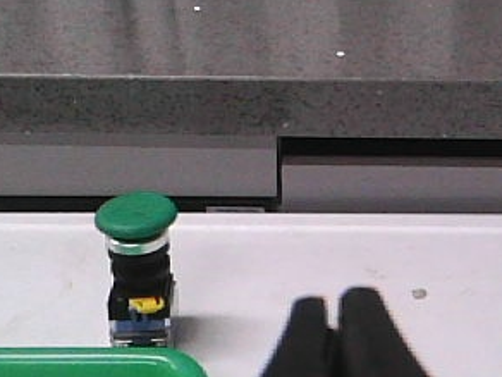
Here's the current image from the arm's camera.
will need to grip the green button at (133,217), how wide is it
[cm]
3.7

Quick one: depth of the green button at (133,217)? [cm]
40.0

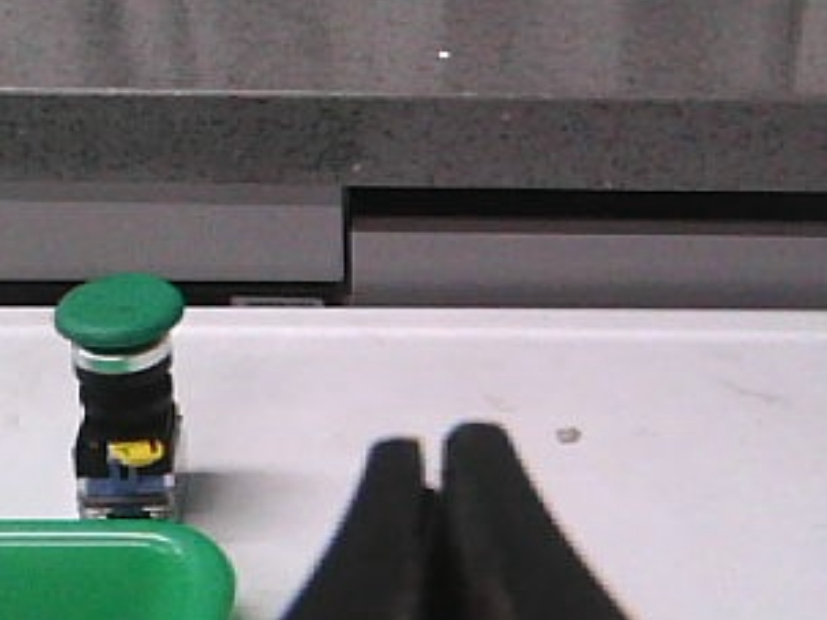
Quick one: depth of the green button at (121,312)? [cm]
40.2

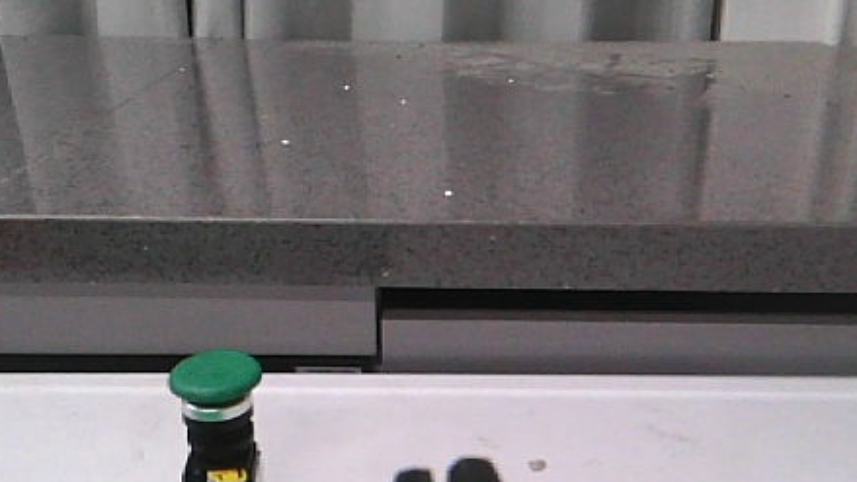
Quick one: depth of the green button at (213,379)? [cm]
39.9

